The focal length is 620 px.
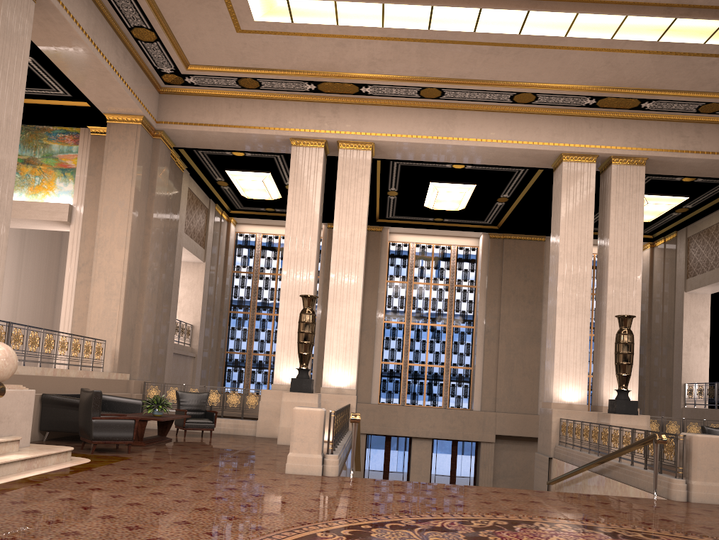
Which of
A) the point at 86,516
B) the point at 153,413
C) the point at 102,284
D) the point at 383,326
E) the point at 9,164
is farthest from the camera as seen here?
the point at 383,326

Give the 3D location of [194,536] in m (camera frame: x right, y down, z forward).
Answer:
(-1.11, 1.79, 4.04)

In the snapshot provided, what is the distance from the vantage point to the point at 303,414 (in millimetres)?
7503

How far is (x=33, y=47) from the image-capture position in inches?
426

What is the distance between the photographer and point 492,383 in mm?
19317

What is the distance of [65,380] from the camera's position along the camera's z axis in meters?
10.1

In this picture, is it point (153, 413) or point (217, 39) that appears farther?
point (217, 39)

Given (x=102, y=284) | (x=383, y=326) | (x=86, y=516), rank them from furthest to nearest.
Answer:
(x=383, y=326)
(x=102, y=284)
(x=86, y=516)

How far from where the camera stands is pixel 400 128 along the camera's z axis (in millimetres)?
13637

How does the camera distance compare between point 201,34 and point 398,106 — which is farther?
point 398,106

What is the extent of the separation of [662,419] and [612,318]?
2310 mm

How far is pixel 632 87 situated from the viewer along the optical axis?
500 inches

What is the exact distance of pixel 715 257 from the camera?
1646 centimetres

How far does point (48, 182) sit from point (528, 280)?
44.9ft

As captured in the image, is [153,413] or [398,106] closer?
[153,413]

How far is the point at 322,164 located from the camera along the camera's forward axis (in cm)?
1370

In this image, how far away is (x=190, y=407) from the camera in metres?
11.7

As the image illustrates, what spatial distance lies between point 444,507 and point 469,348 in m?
14.7

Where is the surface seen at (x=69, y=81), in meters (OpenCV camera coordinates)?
(-5.34, -3.42, 11.95)

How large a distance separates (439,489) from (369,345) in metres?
12.7

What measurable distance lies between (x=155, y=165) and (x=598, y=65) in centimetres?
909

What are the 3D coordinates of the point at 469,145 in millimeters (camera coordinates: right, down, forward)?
(2308, -2588, 13547)

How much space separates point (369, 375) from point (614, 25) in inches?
471
